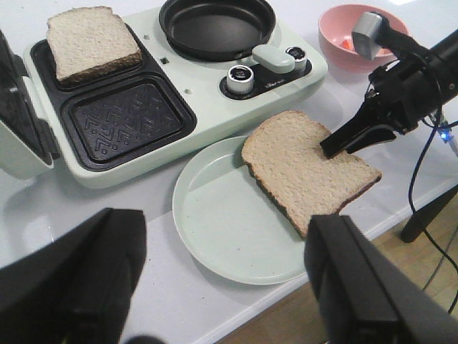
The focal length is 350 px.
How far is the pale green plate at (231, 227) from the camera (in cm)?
39.6
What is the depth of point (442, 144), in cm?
47.2
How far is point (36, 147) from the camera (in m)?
0.308
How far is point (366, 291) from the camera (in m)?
0.076
